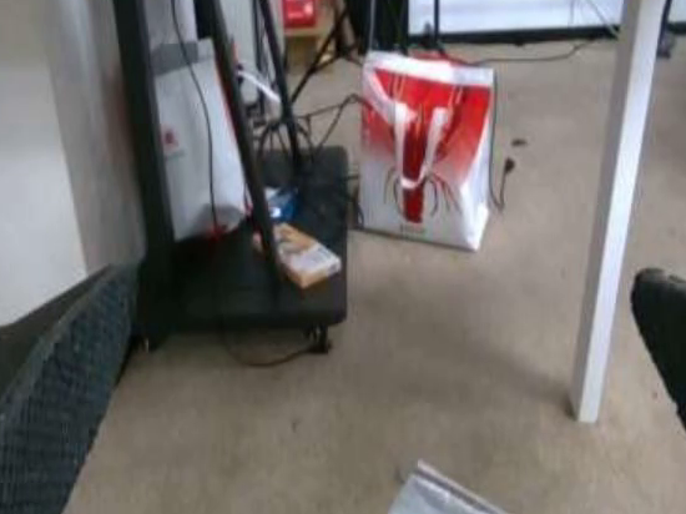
1. Not the length, the width: how wide is the bag seen at (429, 107), in m? No need to be exact. Number only.
0.3
2. Need depth of the bag seen at (429, 107) from the camera. [m] No need to be exact. Number only.
1.3
